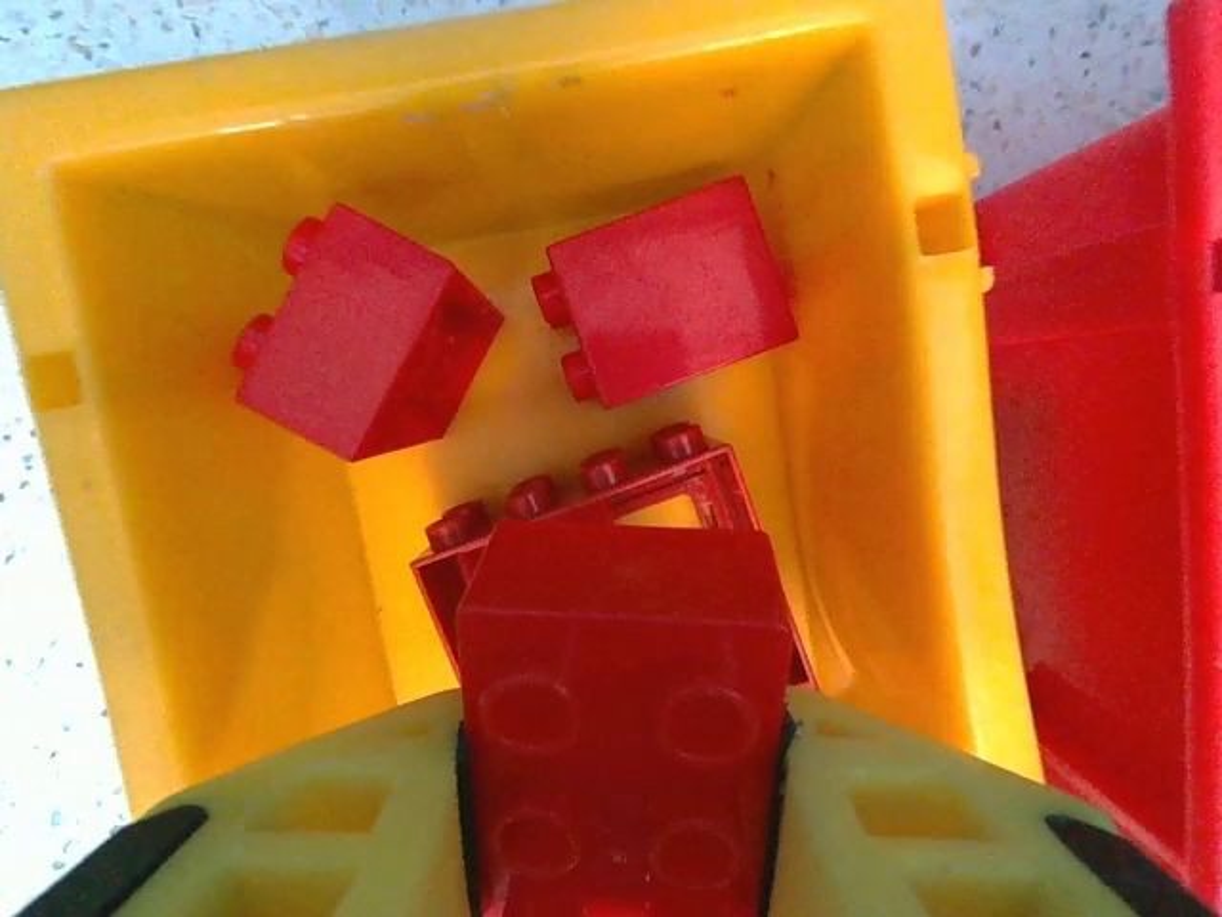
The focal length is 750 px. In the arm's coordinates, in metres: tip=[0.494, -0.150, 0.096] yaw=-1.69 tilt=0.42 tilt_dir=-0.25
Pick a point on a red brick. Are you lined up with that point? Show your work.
Red brick: at (621, 705)
Where the gripper would land: (620, 730)
Error right in the picture ≈ 0.000 m
Error up in the picture ≈ 0.012 m
Picture right, in the arm's axes = (cos(yaw), sin(yaw)) = (cos(-1.69), sin(-1.69)) = (-0.119, -0.993)
Picture up, in the arm's axes = (-sin(yaw), cos(yaw)) = (0.993, -0.119)
Move = error right × picture right + error up × picture up = 0.000 × (-0.119, -0.993) + 0.012 × (0.993, -0.119) = (0.012, -0.001) m
New position = tip + move = (0.494, -0.150) + (0.012, -0.001) = (0.506, -0.151) m
Length of the move = √(0.012² + (-0.001)²) = 0.012 m
Lined up (within 0.02 m)? 0.012 < 0.02, so yes
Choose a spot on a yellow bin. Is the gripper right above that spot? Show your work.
Yellow bin: at (191, 574)
Where the gripper would land: (620, 730)
Error right in the picture ≈ -0.058 m
Error up in the picture ≈ 0.017 m
Picture right, in the arm's axes = (cos(yaw), sin(yaw)) = (cos(-1.69), sin(-1.69)) = (-0.119, -0.993)
Picture up, in the arm's axes = (-sin(yaw), cos(yaw)) = (0.993, -0.119)
Move = error right × picture right + error up × picture up = -0.058 × (-0.119, -0.993) + 0.017 × (0.993, -0.119) = (0.024, 0.056) m
New position = tip + move = (0.494, -0.150) + (0.024, 0.056) = (0.518, -0.094) m
Length of the move = √(0.024² + 0.056²) = 0.061 m
Lined up (within 0.02 m)? 0.061 ≥ 0.02, so no
